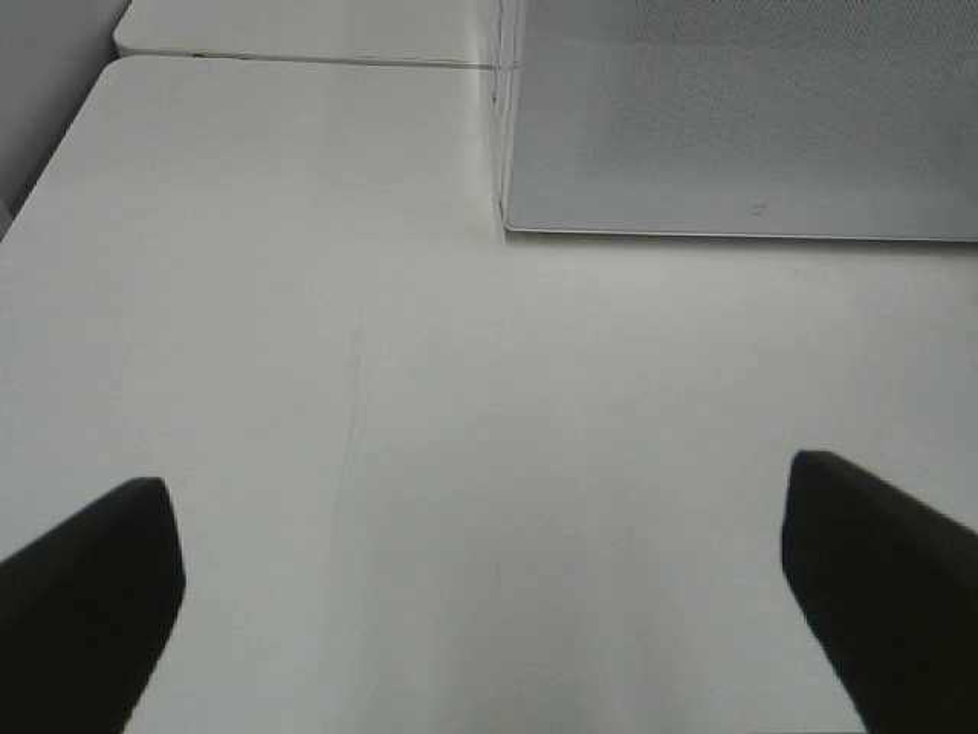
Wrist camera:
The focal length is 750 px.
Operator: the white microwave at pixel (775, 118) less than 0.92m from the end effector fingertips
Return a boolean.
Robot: true
